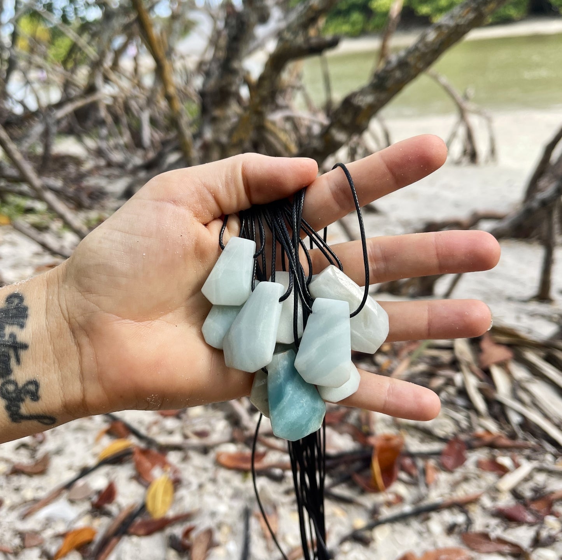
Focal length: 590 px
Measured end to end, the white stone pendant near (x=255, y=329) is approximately 36 mm.
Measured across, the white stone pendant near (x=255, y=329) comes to 18 mm.
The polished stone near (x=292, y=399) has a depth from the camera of 233 mm.
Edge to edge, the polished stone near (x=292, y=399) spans 20 mm.
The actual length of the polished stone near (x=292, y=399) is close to 35 mm.
